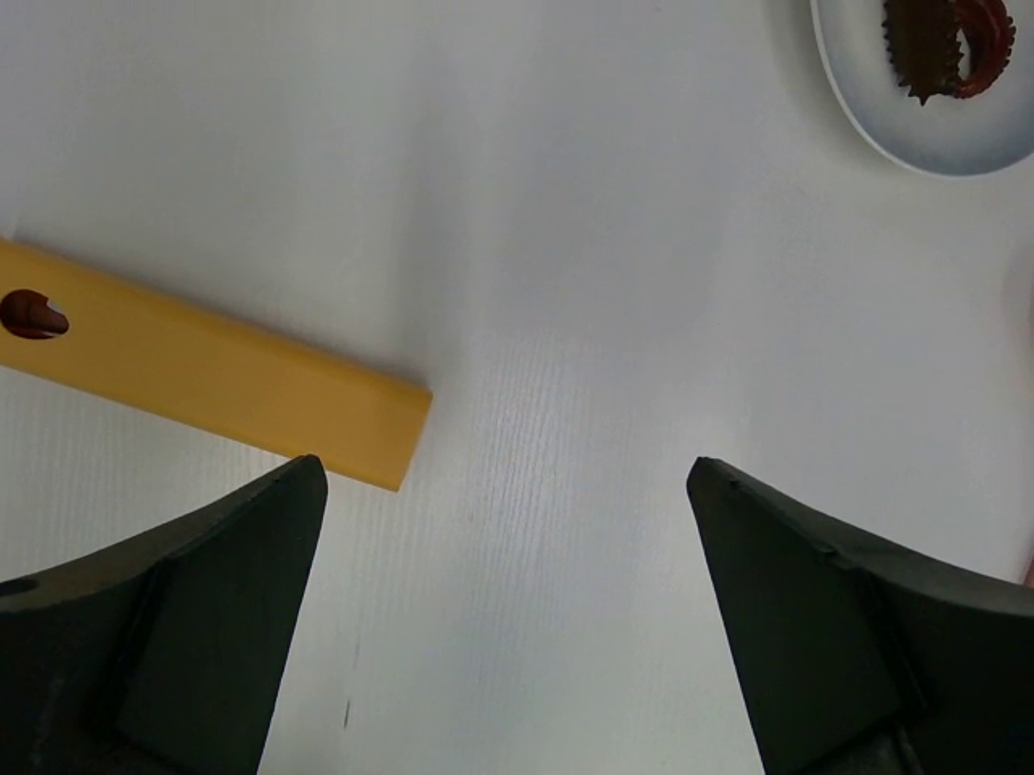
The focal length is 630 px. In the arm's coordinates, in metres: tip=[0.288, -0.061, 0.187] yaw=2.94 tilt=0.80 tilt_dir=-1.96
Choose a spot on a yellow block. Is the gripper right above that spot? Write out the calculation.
Yellow block: pixel (155, 354)
Spot straight below the gripper: (449, 403)
Error right in the image ≈ -0.130 m
Error up in the image ≈ 0.023 m
Image right, in the arm's axes = (cos(yaw), sin(yaw)) = (cos(2.94), sin(2.94)) = (-0.980, 0.200)
Image up, in the arm's axes = (-sin(yaw), cos(yaw)) = (-0.200, -0.980)
Move = error right × image right + error up × image up = -0.130 × (-0.980, 0.200) + 0.023 × (-0.200, -0.980) = (0.123, -0.049) m
Target = tip + move = (0.288, -0.061) + (0.123, -0.049) = (0.411, -0.110) m
Length of the move = √(0.123² + (-0.049)²) = 0.132 m
Lined up (within 0.02 m)? 0.132 ≥ 0.02, so no
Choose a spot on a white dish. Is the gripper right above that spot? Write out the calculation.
White dish: pixel (949, 138)
Spot straight below the gripper: (449, 403)
Error right in the image ≈ 0.272 m
Error up in the image ≈ 0.146 m
Image right, in the arm's axes = (cos(yaw), sin(yaw)) = (cos(2.94), sin(2.94)) = (-0.980, 0.200)
Image up, in the arm's axes = (-sin(yaw), cos(yaw)) = (-0.200, -0.980)
Move = error right × image right + error up × image up = 0.272 × (-0.980, 0.200) + 0.146 × (-0.200, -0.980) = (-0.296, -0.089) m
Target = tip + move = (0.288, -0.061) + (-0.296, -0.089) = (-0.008, -0.150) m
Length of the move = √((-0.296)² + (-0.089)²) = 0.309 m
Lined up (within 0.02 m)? 0.309 ≥ 0.02, so no
